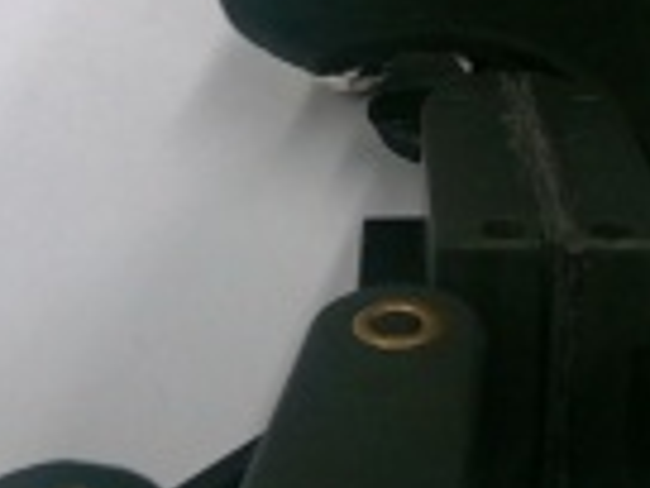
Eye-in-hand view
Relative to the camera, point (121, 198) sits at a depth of 11.8 cm.
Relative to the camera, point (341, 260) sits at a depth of 10.6 cm.
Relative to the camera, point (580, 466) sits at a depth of 8.5 cm.
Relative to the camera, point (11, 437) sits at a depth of 11.1 cm.
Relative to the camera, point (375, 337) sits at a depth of 7.7 cm.
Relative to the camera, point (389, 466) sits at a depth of 6.4 cm.
